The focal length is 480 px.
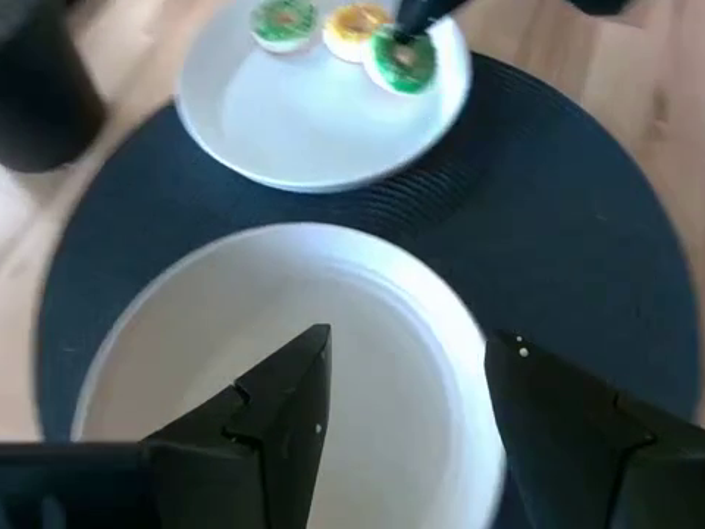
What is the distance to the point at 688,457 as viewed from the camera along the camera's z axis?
0.051m

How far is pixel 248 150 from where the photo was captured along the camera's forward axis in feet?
1.037

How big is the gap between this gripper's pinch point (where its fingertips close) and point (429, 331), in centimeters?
14.4

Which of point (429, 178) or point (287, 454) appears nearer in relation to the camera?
point (287, 454)

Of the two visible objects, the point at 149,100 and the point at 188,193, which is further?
the point at 149,100

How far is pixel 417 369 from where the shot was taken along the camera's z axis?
0.247 m

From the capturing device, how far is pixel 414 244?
0.935 feet

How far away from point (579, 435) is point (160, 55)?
15.83 inches

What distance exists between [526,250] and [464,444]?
0.120m

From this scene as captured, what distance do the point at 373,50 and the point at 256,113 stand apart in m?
0.091

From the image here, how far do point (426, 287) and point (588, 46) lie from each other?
24.8 centimetres

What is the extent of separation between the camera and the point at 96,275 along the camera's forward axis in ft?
0.956

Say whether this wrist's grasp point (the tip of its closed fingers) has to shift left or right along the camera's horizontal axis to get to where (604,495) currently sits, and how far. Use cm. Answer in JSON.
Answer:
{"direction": "right", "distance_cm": 1.9}

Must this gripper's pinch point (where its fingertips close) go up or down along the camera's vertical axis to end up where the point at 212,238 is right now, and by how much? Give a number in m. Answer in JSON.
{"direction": "up", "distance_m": 0.036}

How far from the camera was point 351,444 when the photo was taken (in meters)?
0.236

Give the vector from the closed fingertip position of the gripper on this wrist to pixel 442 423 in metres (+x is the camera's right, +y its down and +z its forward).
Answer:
(0.030, 0.059, 0.124)

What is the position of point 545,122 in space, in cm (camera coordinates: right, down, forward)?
(13.1, -9.6, 31.7)

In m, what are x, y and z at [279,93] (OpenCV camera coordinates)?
(-0.051, -0.121, 0.340)

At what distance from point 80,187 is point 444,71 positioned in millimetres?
257

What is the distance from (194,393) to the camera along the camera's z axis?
0.252m

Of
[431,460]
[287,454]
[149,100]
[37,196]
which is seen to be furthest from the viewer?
[149,100]

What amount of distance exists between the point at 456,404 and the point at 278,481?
18.3 cm

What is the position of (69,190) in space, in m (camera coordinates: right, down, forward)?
(-0.188, -0.049, 0.324)

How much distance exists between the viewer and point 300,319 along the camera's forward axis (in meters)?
0.265

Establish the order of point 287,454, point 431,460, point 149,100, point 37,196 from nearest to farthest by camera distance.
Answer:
point 287,454 → point 431,460 → point 37,196 → point 149,100

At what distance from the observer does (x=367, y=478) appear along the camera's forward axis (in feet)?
0.749
